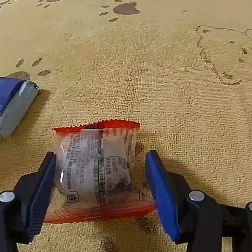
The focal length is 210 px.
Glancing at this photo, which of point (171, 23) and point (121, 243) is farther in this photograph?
point (171, 23)

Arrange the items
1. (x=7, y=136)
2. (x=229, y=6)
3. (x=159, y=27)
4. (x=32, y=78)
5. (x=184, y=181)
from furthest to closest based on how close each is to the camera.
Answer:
(x=229, y=6) > (x=159, y=27) > (x=32, y=78) > (x=7, y=136) > (x=184, y=181)

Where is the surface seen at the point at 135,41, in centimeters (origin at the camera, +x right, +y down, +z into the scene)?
(1.1, -8.8, 20.9)

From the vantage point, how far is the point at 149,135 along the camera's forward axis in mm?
144

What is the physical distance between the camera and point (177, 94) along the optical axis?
0.16 metres

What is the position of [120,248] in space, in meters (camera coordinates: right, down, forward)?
(-0.001, 0.069, 0.104)

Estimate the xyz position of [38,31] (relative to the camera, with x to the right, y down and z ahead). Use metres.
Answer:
(-0.120, -0.131, 0.253)

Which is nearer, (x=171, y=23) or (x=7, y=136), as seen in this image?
(x=7, y=136)

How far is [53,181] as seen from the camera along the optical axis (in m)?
0.10

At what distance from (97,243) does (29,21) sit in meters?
0.32

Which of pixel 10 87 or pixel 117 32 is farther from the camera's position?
pixel 117 32

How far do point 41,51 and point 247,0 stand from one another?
32.8cm

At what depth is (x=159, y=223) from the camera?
0.11m

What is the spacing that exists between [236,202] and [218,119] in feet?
0.20

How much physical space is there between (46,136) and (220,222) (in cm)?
13.0

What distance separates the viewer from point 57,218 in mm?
104

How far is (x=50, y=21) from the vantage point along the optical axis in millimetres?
266

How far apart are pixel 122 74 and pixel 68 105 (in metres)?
0.05

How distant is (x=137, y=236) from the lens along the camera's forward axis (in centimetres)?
10.7

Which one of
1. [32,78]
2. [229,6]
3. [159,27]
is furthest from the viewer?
[229,6]

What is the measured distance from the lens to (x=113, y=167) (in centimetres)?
10.1

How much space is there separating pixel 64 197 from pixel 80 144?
0.099 feet

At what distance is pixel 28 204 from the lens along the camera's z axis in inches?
2.80
